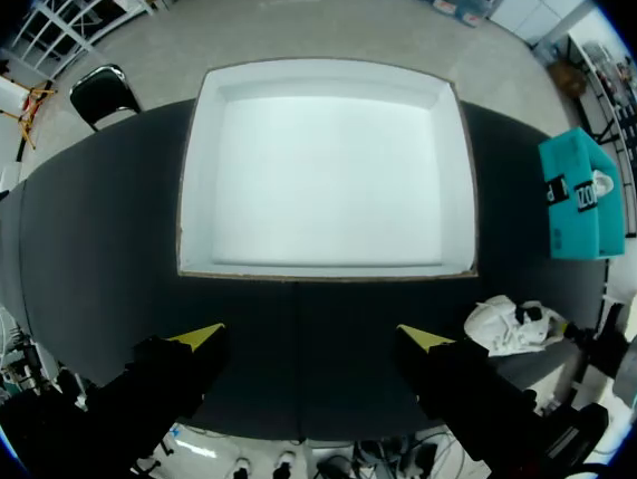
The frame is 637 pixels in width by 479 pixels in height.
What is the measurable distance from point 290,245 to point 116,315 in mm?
412

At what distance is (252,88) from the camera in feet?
1.040

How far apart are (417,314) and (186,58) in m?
1.846

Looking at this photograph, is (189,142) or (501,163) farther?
(501,163)

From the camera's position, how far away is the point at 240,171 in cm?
34.8

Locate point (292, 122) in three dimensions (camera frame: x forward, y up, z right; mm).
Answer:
(351, 192, -41)

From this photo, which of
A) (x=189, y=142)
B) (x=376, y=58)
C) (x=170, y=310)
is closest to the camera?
(x=189, y=142)

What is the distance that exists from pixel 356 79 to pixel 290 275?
0.302m

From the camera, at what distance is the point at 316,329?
0.350 metres

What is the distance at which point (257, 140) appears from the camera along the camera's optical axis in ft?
1.147

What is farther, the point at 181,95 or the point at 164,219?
the point at 181,95

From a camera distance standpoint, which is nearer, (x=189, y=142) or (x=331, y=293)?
(x=189, y=142)

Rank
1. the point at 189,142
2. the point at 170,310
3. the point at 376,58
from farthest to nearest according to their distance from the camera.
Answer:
the point at 376,58, the point at 170,310, the point at 189,142

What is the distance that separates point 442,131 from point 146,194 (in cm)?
53.4

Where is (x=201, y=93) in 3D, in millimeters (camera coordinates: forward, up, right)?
(252, 204, -162)

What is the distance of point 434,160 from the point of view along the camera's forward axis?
357mm

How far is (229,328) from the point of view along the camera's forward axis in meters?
0.346

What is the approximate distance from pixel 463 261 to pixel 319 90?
0.345 metres

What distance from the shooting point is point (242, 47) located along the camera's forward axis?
1.063m

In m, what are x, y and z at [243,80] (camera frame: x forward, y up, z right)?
(0.292, 0.246, -0.114)

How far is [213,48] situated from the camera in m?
1.043

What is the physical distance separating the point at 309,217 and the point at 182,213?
0.594ft

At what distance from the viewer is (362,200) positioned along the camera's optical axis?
35.2 cm
